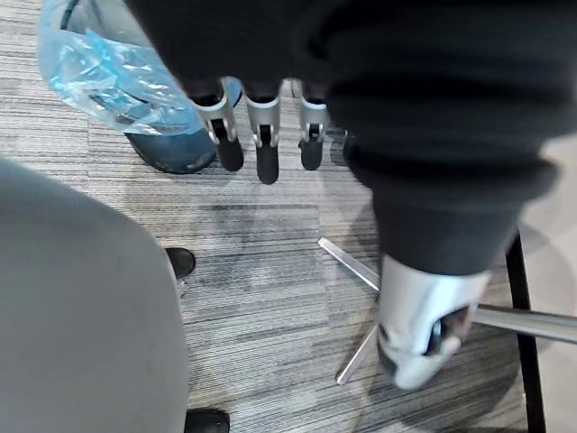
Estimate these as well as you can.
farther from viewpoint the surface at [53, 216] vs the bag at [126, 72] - the bag at [126, 72]
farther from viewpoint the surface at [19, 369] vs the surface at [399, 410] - the surface at [399, 410]
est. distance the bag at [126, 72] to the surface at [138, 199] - 0.311 m
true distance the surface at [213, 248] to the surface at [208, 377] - 0.246 m
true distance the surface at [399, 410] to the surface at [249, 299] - 0.453 m
